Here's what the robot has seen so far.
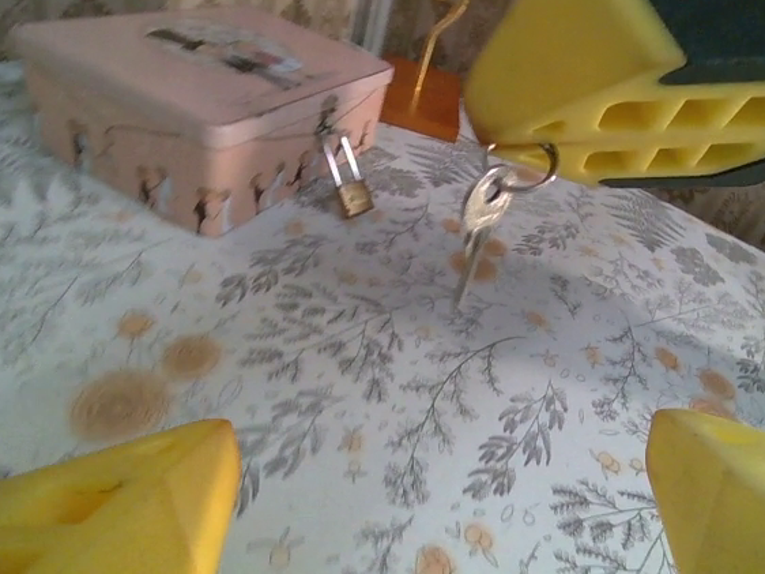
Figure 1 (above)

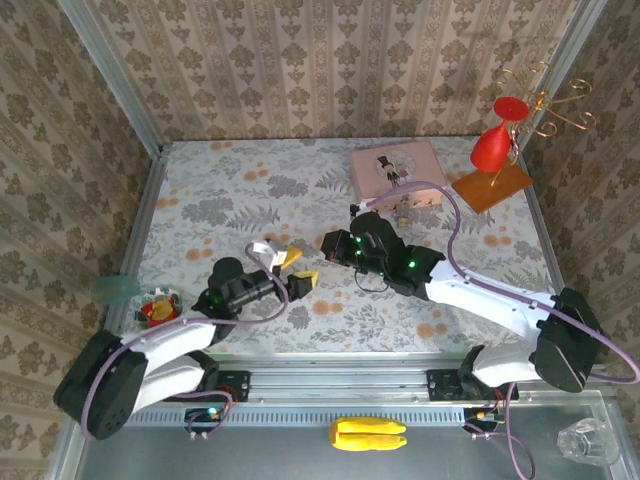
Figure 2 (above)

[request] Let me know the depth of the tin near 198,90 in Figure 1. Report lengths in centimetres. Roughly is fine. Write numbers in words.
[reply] thirty-five centimetres
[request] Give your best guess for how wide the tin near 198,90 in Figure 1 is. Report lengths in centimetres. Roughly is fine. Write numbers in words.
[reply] twenty-seven centimetres
